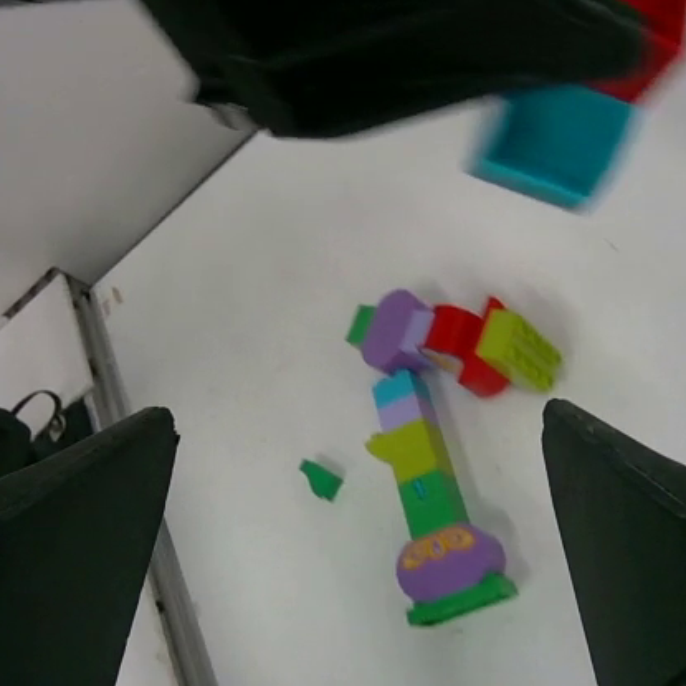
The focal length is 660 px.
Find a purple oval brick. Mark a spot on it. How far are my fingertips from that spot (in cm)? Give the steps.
Where the fingertips would meet: at (357, 418), depth ≈ 14.9 cm
Purple oval brick: at (440, 564), depth ≈ 40.0 cm
Forward = object depth − fingertip depth = 40.0 − 14.9 = 25.1 cm
Right of the fingertips ≈ 4.2 cm
Down from the fingertips ≈ 12.2 cm
Straight-line distance = √(forward² + right² + down²) = √(25.1² + 4.2² + 12.2²) = 28.2 cm
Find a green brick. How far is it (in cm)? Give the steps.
Pixel: (433, 503)
Edge pixels: (405, 512), (458, 492)
Apparent size = √((458 − 405)² + (512 − 492)²) = 57 px
Real size ≈ 3.7 cm
Depth = focal length × real size / apparent size = 660 × 3.7 / 57 = 42.8 cm
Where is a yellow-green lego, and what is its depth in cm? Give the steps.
Pixel: (511, 346)
Edge pixels: (502, 375), (535, 331)
Apparent size = √((535 − 502)² + (375 − 331)²) = 55 px
Real size ≈ 3.4 cm
Depth = focal length × real size / apparent size = 660 × 3.4 / 55 = 40.8 cm
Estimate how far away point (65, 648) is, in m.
0.097
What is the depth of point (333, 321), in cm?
56.1
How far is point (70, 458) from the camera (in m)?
0.108
